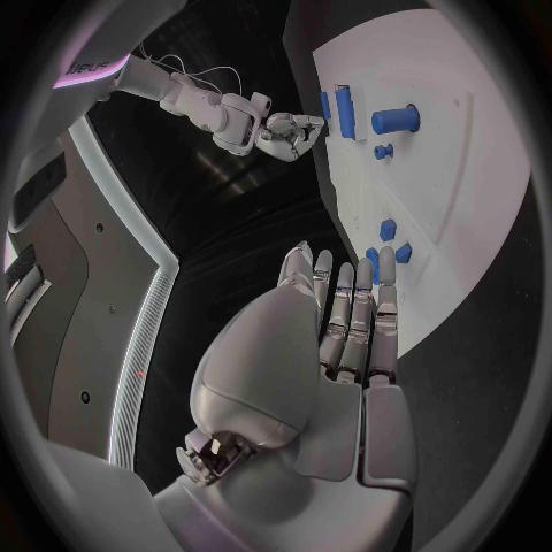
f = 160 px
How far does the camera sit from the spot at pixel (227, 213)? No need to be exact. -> ~107 centimetres
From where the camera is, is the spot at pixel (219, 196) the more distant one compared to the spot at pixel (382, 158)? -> yep
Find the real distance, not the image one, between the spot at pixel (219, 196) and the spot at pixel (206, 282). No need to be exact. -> ~50 centimetres
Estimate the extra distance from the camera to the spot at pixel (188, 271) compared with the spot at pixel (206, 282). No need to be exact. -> ~17 centimetres
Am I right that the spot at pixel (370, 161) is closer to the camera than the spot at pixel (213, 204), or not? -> yep
